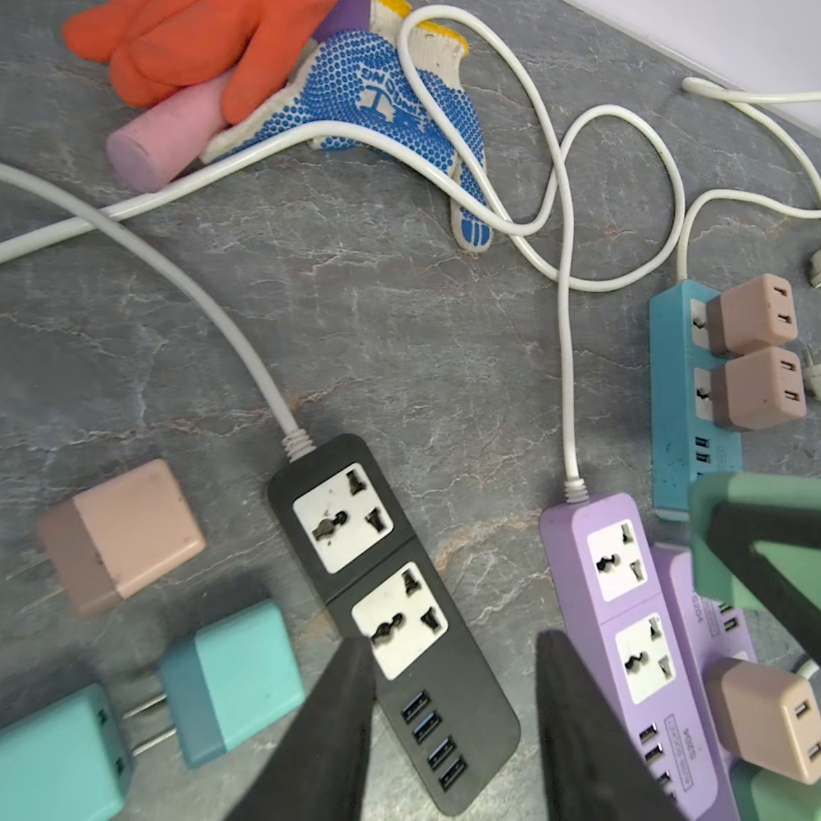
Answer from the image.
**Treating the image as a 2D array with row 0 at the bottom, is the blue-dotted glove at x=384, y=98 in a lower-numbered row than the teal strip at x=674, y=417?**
No.

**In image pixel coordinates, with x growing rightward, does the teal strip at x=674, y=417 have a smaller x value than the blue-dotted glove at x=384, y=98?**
No.

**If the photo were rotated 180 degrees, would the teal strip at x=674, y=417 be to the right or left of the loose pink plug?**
Left.

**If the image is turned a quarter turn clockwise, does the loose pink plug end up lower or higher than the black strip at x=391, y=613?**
Higher.

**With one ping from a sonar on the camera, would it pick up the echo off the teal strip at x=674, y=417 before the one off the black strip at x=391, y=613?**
No.

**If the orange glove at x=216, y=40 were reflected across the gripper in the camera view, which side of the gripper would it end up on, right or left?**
Right.

